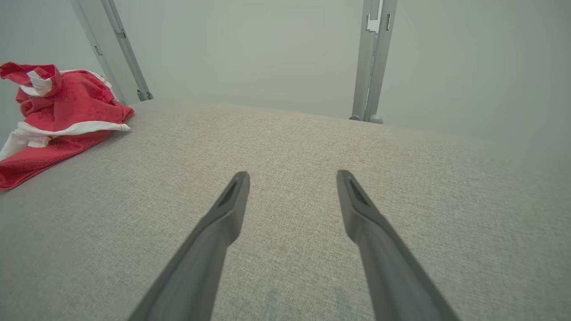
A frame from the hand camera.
> Can you tell if the point at (202, 183) is closer to the camera than the point at (401, 255)?
a) No b) Yes
a)
> Estimate depth: the point at (469, 69).
a) 29.4 cm b) 49.7 cm
b)
> What's the depth to the point at (496, 306)?
a) 7.4 cm b) 46.8 cm c) 25.3 cm d) 13.7 cm
d)
> Verify: the point at (334, 307) has smaller depth from the camera than the point at (217, 24).
a) Yes b) No
a)
> Tell me how far into the scene the point at (182, 189) sits, measured from the camera.
a) 12.7 cm b) 25.1 cm
b)
> What's the as-the-crow-flies distance from the point at (202, 183) to the point at (182, 189)?
a) 4.9 cm b) 2.3 cm
b)
